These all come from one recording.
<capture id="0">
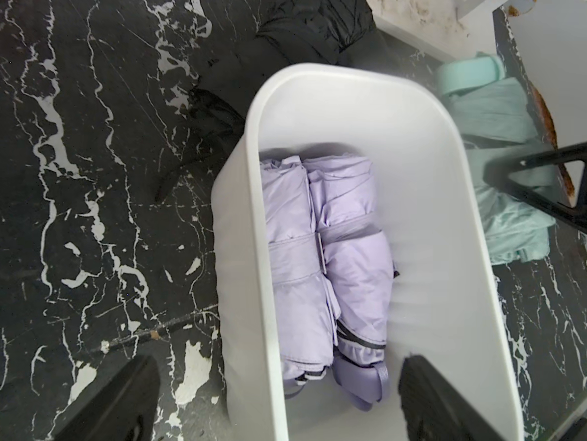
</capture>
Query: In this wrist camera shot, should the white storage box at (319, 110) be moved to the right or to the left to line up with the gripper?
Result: left
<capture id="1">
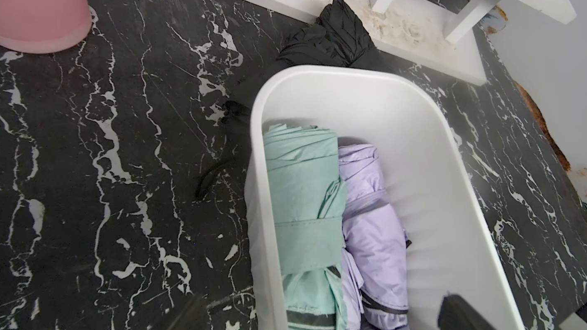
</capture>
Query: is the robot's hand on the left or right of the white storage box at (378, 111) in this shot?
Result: left
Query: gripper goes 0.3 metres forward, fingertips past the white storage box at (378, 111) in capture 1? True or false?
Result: True
